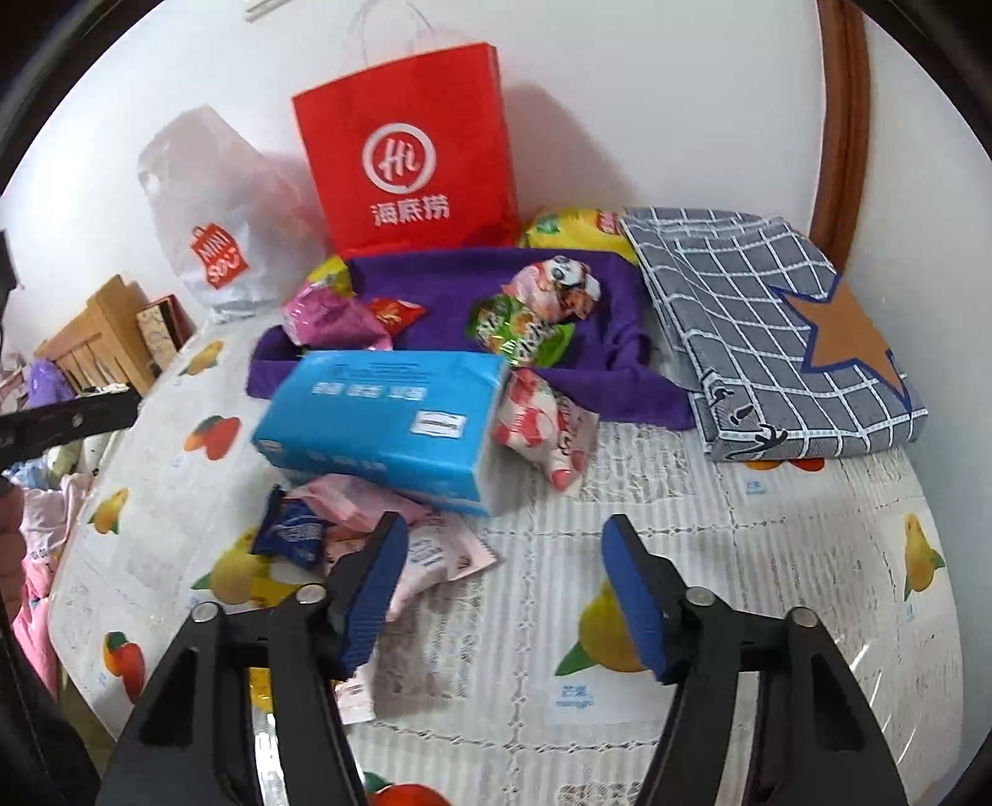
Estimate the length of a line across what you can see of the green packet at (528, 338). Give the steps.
Real span ≈ 7.8 cm
Edges: (470, 313), (563, 353)
Span in the image = √((563 - 470)² + (353 - 313)²) = 101 px
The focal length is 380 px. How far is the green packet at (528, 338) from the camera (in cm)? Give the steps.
Distance = focal length · real span / span in the image = 380 · 7.8 / 101 = 29.3 cm
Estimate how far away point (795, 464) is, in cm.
21.3
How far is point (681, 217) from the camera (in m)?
0.376
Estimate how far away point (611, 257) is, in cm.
35.9
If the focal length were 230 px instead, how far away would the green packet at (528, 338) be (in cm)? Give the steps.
Distance = focal length · real span / span in the image = 230 · 7.8 / 101 = 17.8 cm
